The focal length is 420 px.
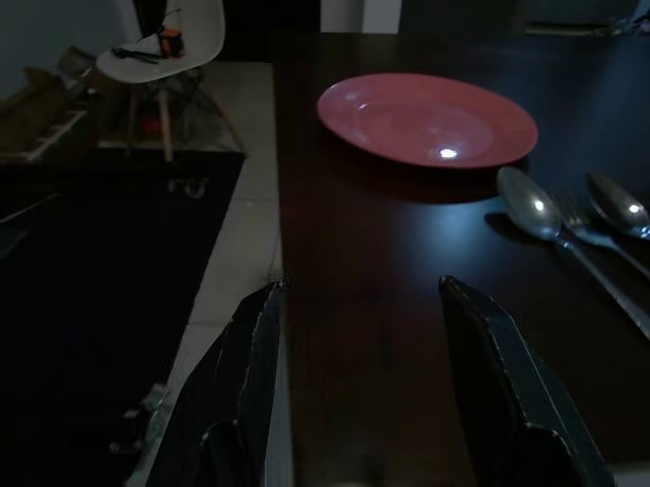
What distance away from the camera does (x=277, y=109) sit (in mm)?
430

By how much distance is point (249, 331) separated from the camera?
0.081m

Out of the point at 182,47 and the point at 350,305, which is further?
the point at 182,47

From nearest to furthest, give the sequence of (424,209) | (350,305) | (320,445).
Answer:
1. (320,445)
2. (350,305)
3. (424,209)

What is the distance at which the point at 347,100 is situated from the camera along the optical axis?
0.420 meters

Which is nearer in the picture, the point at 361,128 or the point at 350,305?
the point at 350,305

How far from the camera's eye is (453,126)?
1.320 ft

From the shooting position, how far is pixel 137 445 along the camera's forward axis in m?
0.743

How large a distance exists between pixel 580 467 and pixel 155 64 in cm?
148.3

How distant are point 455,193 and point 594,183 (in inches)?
3.87

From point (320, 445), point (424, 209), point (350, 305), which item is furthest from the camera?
point (424, 209)

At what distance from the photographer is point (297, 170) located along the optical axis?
338 mm

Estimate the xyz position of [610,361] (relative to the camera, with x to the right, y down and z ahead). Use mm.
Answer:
(141, 59, 208)

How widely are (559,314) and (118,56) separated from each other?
1.484 metres

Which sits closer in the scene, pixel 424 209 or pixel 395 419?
pixel 395 419

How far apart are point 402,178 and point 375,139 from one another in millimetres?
61

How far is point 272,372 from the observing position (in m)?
0.091

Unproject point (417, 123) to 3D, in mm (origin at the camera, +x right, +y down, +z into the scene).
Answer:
(87, -118, 405)

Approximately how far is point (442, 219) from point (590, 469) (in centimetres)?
24.1

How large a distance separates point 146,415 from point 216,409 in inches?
32.52

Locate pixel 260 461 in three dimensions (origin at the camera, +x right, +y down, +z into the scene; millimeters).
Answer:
(-12, 39, 75)

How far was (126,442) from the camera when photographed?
2.436 feet

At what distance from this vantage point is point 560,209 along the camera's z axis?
0.305 m
